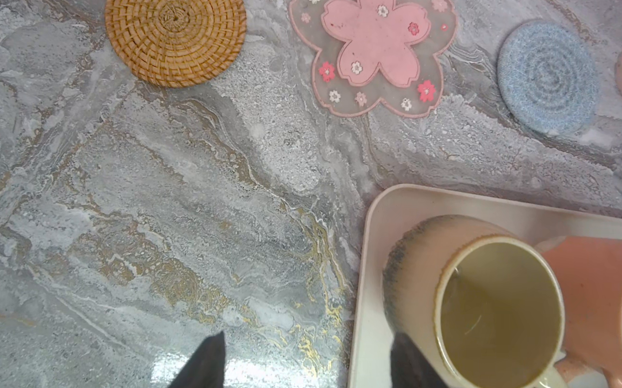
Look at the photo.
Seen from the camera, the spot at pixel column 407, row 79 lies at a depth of 0.284 meters.
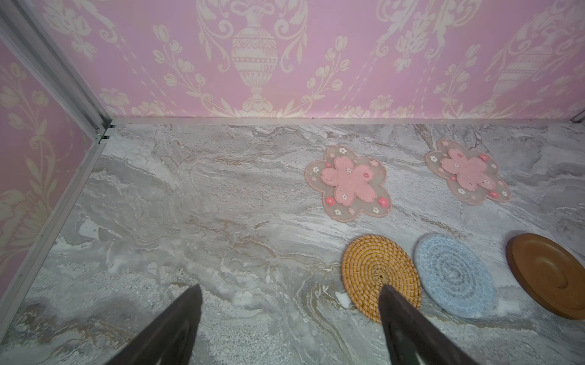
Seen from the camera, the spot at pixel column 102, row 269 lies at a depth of 0.260 meters.
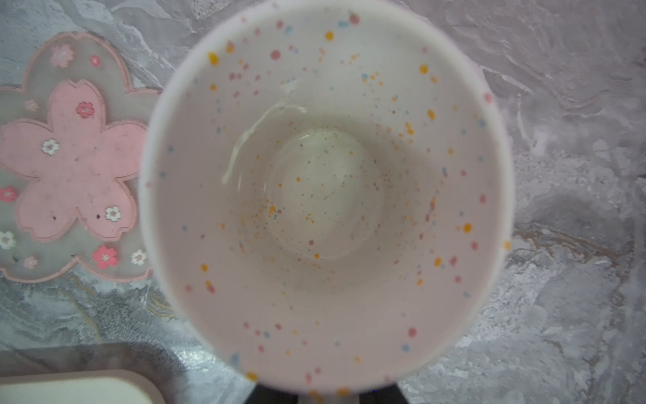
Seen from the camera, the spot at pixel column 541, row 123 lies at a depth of 0.163 meters.
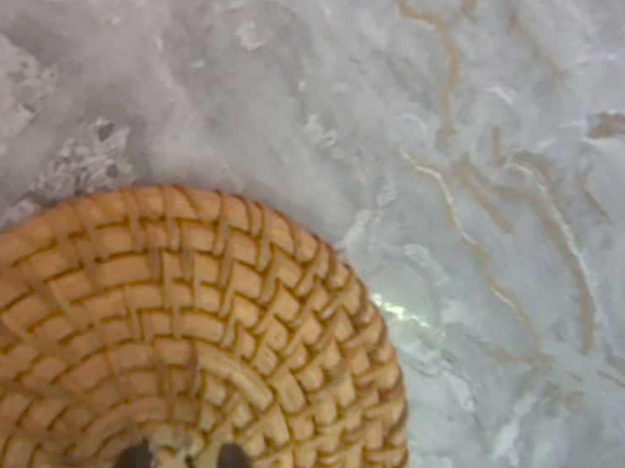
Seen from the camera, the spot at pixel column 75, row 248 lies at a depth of 0.089 meters.
